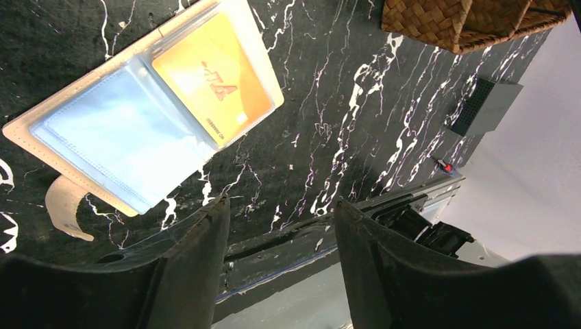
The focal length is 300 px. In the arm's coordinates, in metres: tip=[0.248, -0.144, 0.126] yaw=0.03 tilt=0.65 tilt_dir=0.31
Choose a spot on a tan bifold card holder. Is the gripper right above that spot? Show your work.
Tan bifold card holder: at (184, 90)
Going straight down, the gripper lands at: (198, 117)
Gap right in the picture: about -0.005 m
Gap up in the picture: about 0.022 m
Picture right, in the arm's axes = (cos(yaw), sin(yaw)) = (cos(0.03), sin(0.03)) = (1.000, 0.030)
Picture up, in the arm's axes = (-sin(yaw), cos(yaw)) = (-0.030, 1.000)
Move = gap right * picture right + gap up * picture up = -0.005 * (1.000, 0.030) + 0.022 * (-0.030, 1.000) = (-0.006, 0.022) m
New position = tip + move = (0.248, -0.144) + (-0.006, 0.022) = (0.242, -0.122) m
Length of the move = sqrt((-0.006)^2 + 0.022^2) = 0.023 m
Lined up (within 0.02 m)? 0.023 >= 0.02, so no
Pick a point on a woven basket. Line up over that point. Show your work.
Woven basket: at (414, 15)
Going straight down, the gripper lands at: (198, 117)
Gap right in the picture: about 0.195 m
Gap up in the picture: about 0.047 m
Picture right, in the arm's axes = (cos(yaw), sin(yaw)) = (cos(0.03), sin(0.03)) = (1.000, 0.030)
Picture up, in the arm's axes = (-sin(yaw), cos(yaw)) = (-0.030, 1.000)
Move = gap right * picture right + gap up * picture up = 0.195 * (1.000, 0.030) + 0.047 * (-0.030, 1.000) = (0.194, 0.053) m
New position = tip + move = (0.248, -0.144) + (0.194, 0.053) = (0.442, -0.091) m
Length of the move = sqrt(0.194^2 + 0.053^2) = 0.201 m
Lined up before moving (within 0.02 m)? 0.201 >= 0.02, so no
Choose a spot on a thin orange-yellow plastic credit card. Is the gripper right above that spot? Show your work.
Thin orange-yellow plastic credit card: at (204, 68)
Going straight down, the gripper lands at: (198, 117)
Gap right in the picture: about 0.010 m
Gap up in the picture: about 0.034 m
Picture right, in the arm's axes = (cos(yaw), sin(yaw)) = (cos(0.03), sin(0.03)) = (1.000, 0.030)
Picture up, in the arm's axes = (-sin(yaw), cos(yaw)) = (-0.030, 1.000)
Move = gap right * picture right + gap up * picture up = 0.010 * (1.000, 0.030) + 0.034 * (-0.030, 1.000) = (0.009, 0.034) m
New position = tip + move = (0.248, -0.144) + (0.009, 0.034) = (0.257, -0.110) m
Length of the move = sqrt(0.009^2 + 0.034^2) = 0.035 m
Lined up (within 0.02 m)? 0.035 >= 0.02, so no
